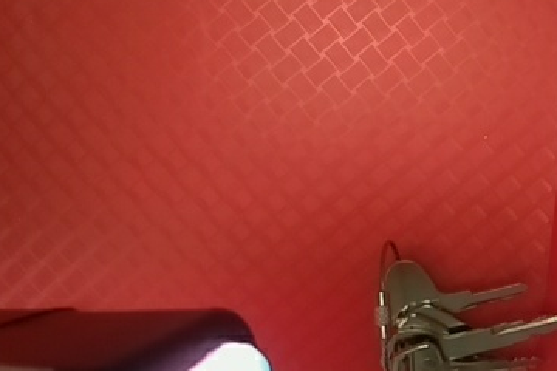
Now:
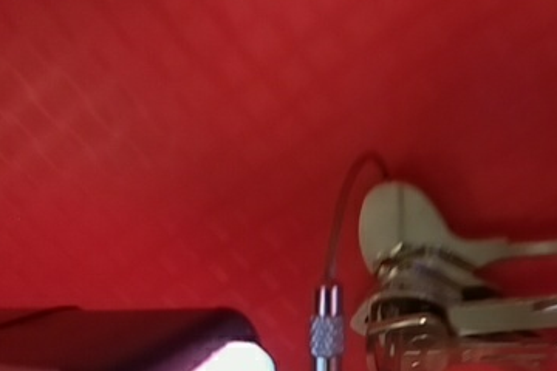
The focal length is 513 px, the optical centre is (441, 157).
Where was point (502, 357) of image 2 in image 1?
out of view
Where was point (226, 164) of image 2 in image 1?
[300, 262]
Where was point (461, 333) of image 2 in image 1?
[450, 358]
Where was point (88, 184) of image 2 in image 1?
[215, 283]
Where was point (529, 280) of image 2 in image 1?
[490, 321]
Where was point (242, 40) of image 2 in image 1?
[311, 189]
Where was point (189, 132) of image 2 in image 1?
[279, 244]
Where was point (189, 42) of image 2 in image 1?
[282, 192]
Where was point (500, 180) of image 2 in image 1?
[463, 257]
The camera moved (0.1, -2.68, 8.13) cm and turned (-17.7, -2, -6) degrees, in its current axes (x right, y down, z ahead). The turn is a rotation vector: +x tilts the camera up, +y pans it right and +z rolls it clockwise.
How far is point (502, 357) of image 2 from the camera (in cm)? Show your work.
Match in image 1: out of view, so can't triangulate
Estimated depth ≈ 12.2 cm
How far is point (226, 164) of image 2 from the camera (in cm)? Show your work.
Match in image 1: (300, 262)
Lens distortion: small
With the camera's turn undone = (300, 262) rotated by (17.7, 2, 6) degrees = (319, 88)
Shift in x = 319 - 226 = 93 px
Pixels from centre = 319 - 441 = -122 px
Depth = (focal length × move right - pixels from centre × move ahead) / shift = (513 × 0.1 - (-122) × 8.13) / 93 = (51.3 - (-991.86)) / 93 = 1043.16 / 93 = 11.2 cm
